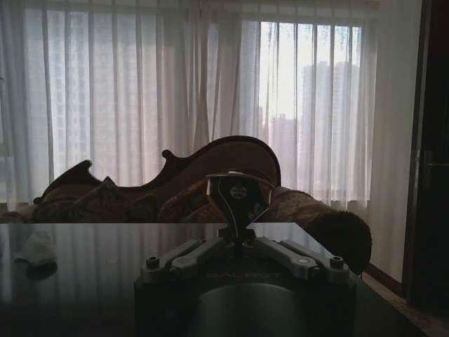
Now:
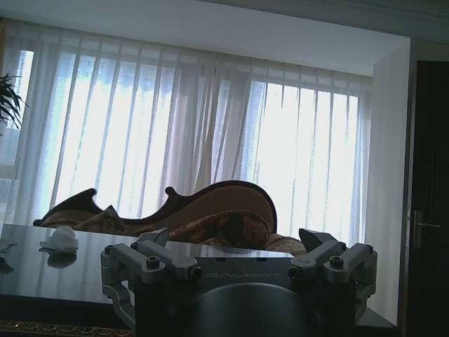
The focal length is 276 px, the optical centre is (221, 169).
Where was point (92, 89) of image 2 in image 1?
[68, 48]
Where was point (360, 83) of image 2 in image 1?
[365, 10]
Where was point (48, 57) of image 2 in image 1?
[12, 18]
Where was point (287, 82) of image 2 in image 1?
[283, 18]
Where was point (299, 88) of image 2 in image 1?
[296, 24]
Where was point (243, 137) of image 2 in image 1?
[238, 86]
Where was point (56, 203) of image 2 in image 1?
[54, 177]
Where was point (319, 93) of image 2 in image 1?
[318, 27]
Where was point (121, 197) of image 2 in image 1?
[118, 165]
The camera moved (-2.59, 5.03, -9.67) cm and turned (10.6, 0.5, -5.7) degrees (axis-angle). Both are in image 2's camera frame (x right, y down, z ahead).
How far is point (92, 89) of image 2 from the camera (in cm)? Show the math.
Same point in image 1: (68, 48)
Lens distortion: small
Without the rotation = (68, 48) rotated by (-10.6, -0.5, 5.7) degrees = (84, 91)
Disparity in x = 84 − 92 = -8 px, too small to triangulate
Depth ≈ 263.7 cm
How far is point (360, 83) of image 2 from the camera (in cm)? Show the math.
Same point in image 1: (365, 10)
Lens distortion: small
Without the rotation = (365, 10) rotated by (-10.6, -0.5, 5.7) degrees = (362, 86)
Disparity in y = 86 − 83 = 3 px, too small to triangulate
Depth ≈ 296.7 cm
